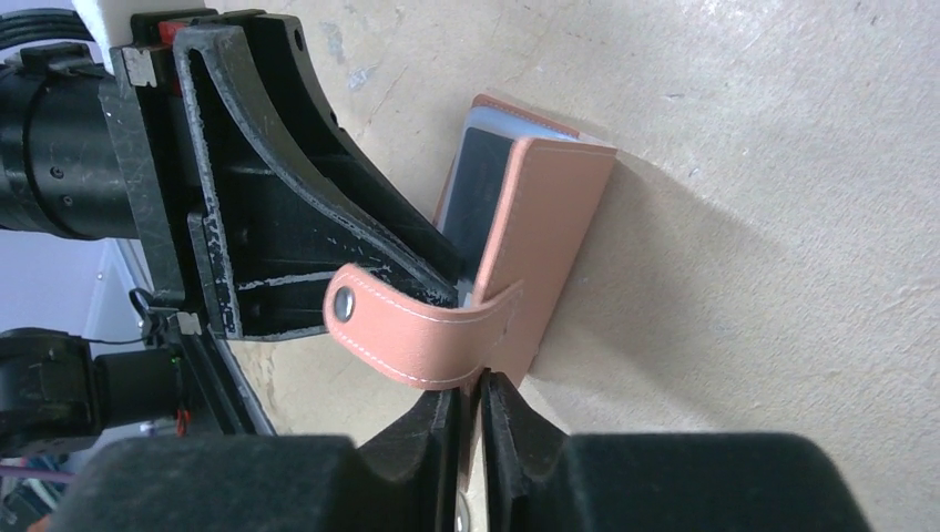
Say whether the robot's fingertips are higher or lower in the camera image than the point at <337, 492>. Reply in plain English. In the camera image, the robot's fingertips appear higher than the point at <337, 492>.
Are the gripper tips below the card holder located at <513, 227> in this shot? Yes.
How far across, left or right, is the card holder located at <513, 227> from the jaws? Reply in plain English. For the fingers to line up with the card holder located at <513, 227>, the hand should shift 0.5 in right.
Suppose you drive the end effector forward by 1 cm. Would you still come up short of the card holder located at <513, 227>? yes
